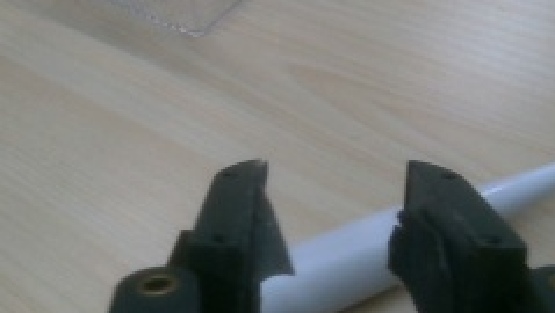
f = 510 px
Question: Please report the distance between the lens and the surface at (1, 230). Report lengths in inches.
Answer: 7.8 in

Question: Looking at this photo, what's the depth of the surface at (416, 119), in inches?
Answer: 8.6 in

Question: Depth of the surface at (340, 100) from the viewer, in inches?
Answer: 9.0 in

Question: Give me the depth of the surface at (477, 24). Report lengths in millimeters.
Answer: 257 mm

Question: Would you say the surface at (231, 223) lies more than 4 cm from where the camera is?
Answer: yes

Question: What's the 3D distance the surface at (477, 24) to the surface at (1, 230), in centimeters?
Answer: 23.9 cm

